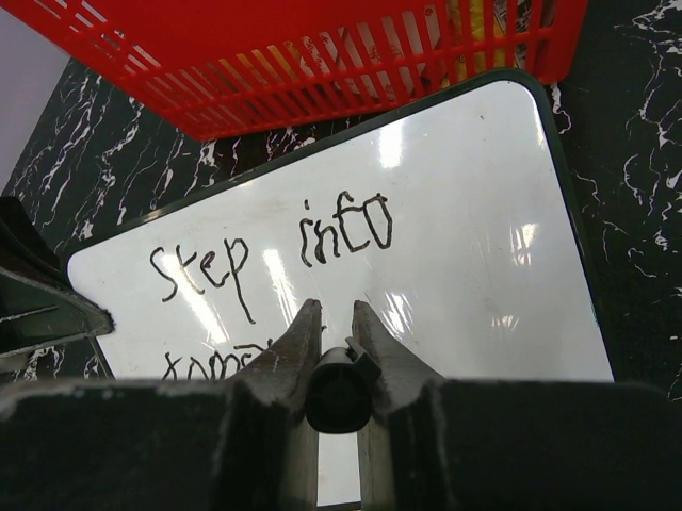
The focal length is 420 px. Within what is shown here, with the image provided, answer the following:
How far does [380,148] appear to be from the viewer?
0.202 meters

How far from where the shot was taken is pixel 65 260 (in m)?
0.264

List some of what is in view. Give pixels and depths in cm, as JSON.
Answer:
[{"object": "red basket", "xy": [319, 53], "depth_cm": 32.6}, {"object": "black marker", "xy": [339, 388], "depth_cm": 8.6}]

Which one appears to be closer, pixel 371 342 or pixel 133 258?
pixel 371 342

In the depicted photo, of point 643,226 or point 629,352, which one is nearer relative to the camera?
point 629,352

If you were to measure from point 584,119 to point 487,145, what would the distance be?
0.589ft

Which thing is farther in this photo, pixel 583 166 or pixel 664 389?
pixel 583 166

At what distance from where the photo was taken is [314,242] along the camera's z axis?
22.1cm

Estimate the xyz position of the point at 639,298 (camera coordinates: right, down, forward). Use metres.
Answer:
(0.183, 0.024, 0.256)

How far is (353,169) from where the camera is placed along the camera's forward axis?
20.8cm

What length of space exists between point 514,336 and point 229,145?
370mm

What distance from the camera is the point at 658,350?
243mm

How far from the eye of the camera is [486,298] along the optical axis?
0.205m

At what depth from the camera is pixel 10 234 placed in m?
0.273

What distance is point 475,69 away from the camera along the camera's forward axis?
0.324 metres

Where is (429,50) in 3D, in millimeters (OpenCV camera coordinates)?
(62, -154, 305)

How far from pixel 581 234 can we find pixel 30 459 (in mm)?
209

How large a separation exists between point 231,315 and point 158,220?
0.229 ft
